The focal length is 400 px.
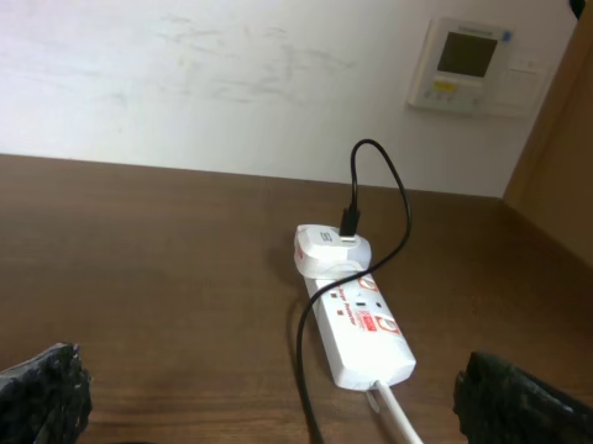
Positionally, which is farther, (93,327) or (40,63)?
(40,63)

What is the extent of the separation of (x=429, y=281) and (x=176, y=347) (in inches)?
11.46

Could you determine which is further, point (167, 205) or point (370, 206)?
point (370, 206)

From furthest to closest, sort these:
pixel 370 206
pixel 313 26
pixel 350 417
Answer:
pixel 370 206 → pixel 313 26 → pixel 350 417

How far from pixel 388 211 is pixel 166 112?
1.166 ft

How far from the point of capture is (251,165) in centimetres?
62.8

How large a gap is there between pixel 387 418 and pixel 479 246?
352mm

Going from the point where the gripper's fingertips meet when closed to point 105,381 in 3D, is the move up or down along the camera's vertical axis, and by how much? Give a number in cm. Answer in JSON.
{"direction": "down", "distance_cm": 7.6}

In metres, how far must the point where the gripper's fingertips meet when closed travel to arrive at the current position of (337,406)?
0.22

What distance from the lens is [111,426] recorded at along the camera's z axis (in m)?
0.24

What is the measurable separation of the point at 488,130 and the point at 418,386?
1.679 feet

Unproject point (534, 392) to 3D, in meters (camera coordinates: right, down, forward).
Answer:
(0.042, 0.030, 0.073)

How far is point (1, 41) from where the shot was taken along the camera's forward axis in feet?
1.56

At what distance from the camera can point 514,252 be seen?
1.872 ft

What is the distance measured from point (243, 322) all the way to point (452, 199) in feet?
1.63

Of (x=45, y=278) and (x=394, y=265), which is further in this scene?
(x=394, y=265)

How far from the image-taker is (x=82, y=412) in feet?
0.31

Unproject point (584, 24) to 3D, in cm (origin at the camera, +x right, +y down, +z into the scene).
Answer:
(42.9, -29.5, 61.4)

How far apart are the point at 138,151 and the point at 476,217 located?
21.07 inches

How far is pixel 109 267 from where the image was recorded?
0.38m

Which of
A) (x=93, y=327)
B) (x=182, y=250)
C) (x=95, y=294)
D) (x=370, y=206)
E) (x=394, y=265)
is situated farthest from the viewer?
(x=370, y=206)

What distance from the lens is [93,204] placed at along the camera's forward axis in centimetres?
47.1

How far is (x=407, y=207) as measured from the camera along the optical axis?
0.61 m

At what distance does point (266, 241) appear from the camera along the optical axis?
18.53 inches

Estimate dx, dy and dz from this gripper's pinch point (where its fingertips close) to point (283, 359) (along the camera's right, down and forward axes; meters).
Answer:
(-0.006, 0.076, 0.226)

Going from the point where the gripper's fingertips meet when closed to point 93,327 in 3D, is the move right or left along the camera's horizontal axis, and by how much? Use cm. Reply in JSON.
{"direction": "left", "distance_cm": 15.7}

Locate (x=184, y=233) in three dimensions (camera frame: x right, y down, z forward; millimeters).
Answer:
(-129, 14, 454)
